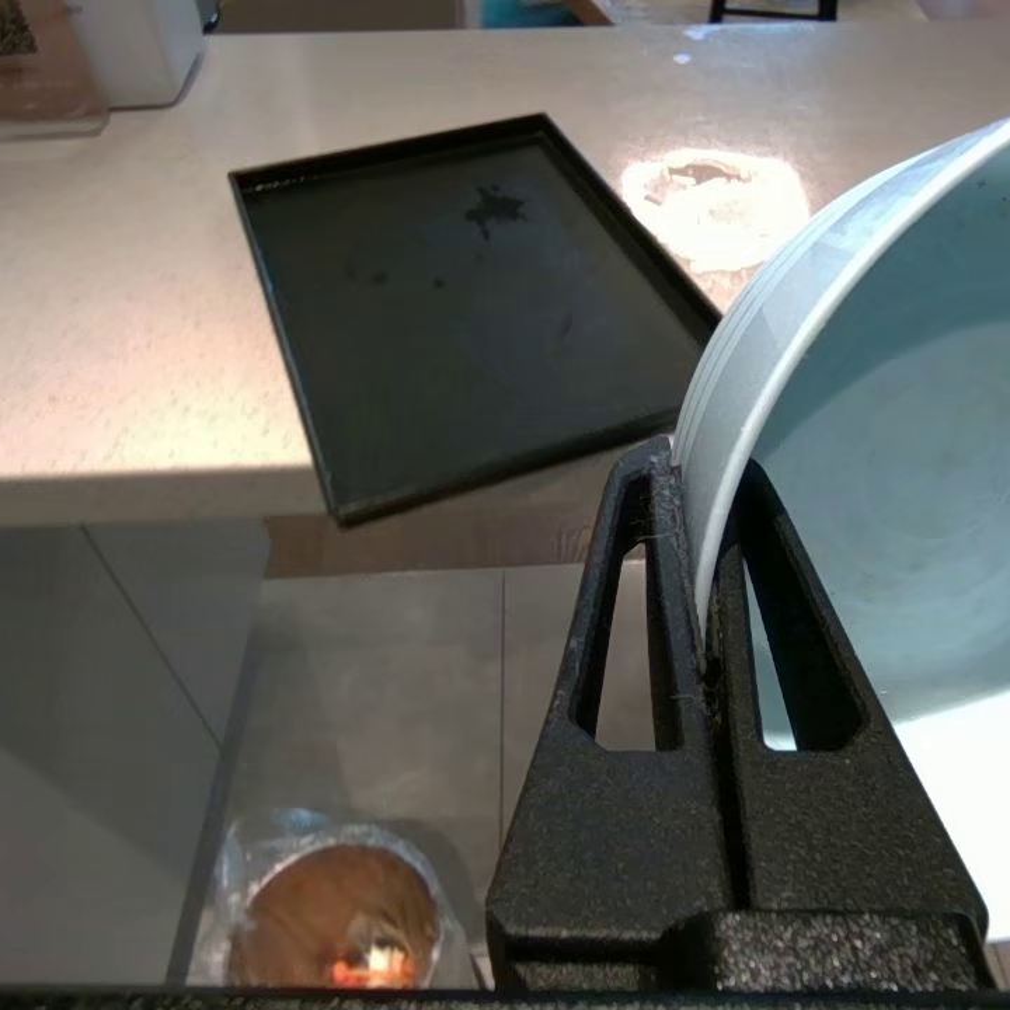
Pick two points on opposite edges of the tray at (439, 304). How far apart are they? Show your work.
Actual span ≈ 24.3 cm
Edge pixels: (283, 351), (654, 242)
Apparent span = √((654 - 283)² + (351 - 242)²) = 387 px
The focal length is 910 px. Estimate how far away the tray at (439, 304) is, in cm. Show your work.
Distance = focal length · actual span / apparent span = 910 · 24.3 / 387 = 57.1 cm
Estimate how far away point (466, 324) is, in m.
0.54
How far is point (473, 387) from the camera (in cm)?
50.4
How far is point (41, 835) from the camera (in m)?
0.77
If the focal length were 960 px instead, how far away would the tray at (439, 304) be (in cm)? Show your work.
Distance = focal length · actual span / apparent span = 960 · 24.3 / 387 = 60.3 cm
